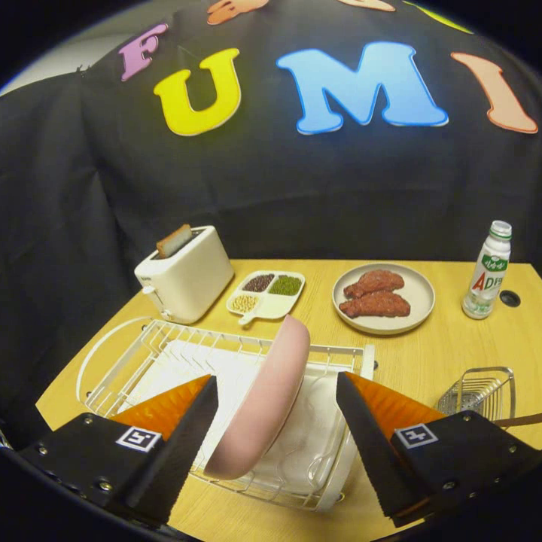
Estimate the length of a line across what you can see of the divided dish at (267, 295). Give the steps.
Actual span ≈ 18.0 cm
Edge pixels: (226, 302), (303, 289)
Span in the image = √((303 − 226)² + (302 − 289)²) = 78 px
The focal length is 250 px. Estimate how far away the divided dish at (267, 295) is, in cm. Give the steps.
Distance from the camera = focal length × actual span ÷ span in the image = 250 × 18.0 ÷ 78 = 57.7 cm
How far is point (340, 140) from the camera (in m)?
0.473
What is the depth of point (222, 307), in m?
0.567
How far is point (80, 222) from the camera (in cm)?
69.6
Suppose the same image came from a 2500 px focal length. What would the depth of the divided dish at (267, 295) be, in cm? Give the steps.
Distance from the camera = focal length × actual span ÷ span in the image = 2500 × 18.0 ÷ 78 = 576.9 cm
